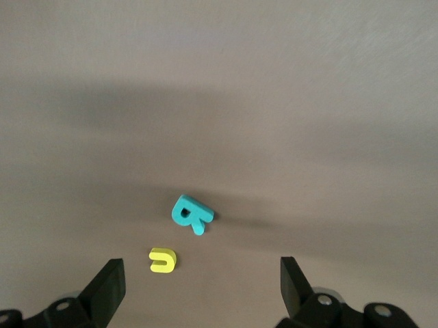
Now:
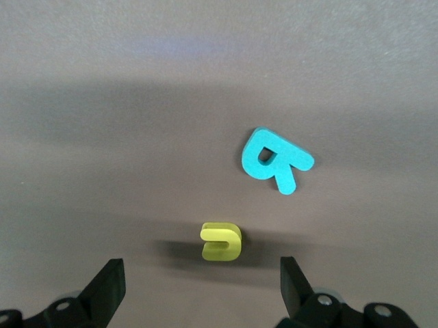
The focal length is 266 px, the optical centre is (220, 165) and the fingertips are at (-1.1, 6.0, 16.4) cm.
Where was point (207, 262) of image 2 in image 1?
[153, 272]
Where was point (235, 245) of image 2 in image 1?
[171, 263]
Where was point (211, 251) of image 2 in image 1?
[156, 266]
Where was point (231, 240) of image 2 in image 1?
[168, 260]
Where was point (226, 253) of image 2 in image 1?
[165, 268]
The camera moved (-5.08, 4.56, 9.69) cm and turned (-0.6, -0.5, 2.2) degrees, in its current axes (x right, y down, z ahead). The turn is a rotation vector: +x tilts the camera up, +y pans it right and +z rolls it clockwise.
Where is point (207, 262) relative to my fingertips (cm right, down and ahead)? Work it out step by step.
In image 1: (153, 272)
Lens distortion: small
With the camera's turn undone = (153, 272) rotated by (0.6, 0.5, -2.2) degrees = (160, 271)
Parallax in x = 160 - 207 = -47 px
Pixels from centre = 160 - 220 = -60 px
Depth = (focal length * move right - pixels from centre * move ahead) / parallax = (266 * (-5.08) - (-60) * 9.69) / (-47) = (-1351.28 - (-581.4)) / (-47) = -769.88 / (-47) = 16.4 cm
Right of the camera = (x - centre x) * depth / focal length = (207 - 220) * 16.4 / 266 = -0.8 cm
Down from the camera = (y - centre y) * depth / focal length = (262 - 165) * 16.4 / 266 = 6.0 cm
Offset = (right, down, depth) - fingertips = (-0.8, 6.0, 16.4) - (-1.1, 6.0, 16.4) = (0.3, 0.0, 0.0) cm
Between the fingers? yes
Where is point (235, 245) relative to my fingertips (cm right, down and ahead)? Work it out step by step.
In image 1: (171, 263)
Lens distortion: small
With the camera's turn undone = (171, 263) rotated by (0.6, 0.5, -2.2) degrees = (177, 261)
Parallax in x = 177 - 235 = -58 px
Pixels from centre = 177 - 220 = -43 px
Depth = (focal length * move right - pixels from centre * move ahead) / parallax = (266 * (-5.08) - (-43) * 9.69) / (-58) = (-1351.28 - (-416.67)) / (-58) = -934.61 / (-58) = 16.1 cm
Right of the camera = (x - centre x) * depth / focal length = (235 - 220) * 16.1 / 266 = 0.9 cm
Down from the camera = (y - centre y) * depth / focal length = (245 - 165) * 16.1 / 266 = 4.8 cm
Offset = (right, down, depth) - fingertips = (0.9, 4.8, 16.1) - (-1.1, 6.0, 16.4) = (2.0, -1.2, -0.3) cm
Between the fingers? maybe
